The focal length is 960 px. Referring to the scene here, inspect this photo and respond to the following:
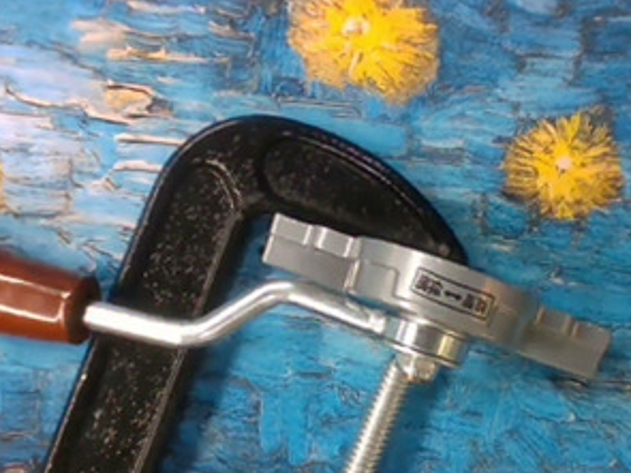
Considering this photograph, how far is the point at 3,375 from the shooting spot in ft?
1.418

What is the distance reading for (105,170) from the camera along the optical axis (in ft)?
1.432

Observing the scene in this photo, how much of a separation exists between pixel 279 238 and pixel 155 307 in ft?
0.210

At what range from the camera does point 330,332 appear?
0.425 m

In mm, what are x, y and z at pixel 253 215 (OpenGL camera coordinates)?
(-26, 9, -417)

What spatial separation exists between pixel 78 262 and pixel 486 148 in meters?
0.187

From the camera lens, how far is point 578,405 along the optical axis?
41.5 cm

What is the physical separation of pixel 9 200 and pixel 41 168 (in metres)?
0.020

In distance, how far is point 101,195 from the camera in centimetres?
43.6

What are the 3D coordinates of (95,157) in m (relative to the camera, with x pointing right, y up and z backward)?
(-0.096, 0.034, -0.437)

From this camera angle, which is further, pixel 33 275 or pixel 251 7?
pixel 251 7

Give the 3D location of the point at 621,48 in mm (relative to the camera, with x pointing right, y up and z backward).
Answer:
(136, 84, -426)

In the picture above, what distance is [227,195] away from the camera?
16.46 inches

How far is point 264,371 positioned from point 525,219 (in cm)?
13.3

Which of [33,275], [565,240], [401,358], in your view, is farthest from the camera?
[565,240]

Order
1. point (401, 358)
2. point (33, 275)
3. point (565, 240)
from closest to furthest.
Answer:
point (401, 358) → point (33, 275) → point (565, 240)

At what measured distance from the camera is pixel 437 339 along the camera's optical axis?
356mm

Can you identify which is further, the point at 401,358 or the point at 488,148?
the point at 488,148

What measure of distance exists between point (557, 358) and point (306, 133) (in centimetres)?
14.2

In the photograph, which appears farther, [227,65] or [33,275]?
[227,65]

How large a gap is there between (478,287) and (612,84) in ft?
0.464

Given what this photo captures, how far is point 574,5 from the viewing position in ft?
1.409

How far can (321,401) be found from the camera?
0.422 metres
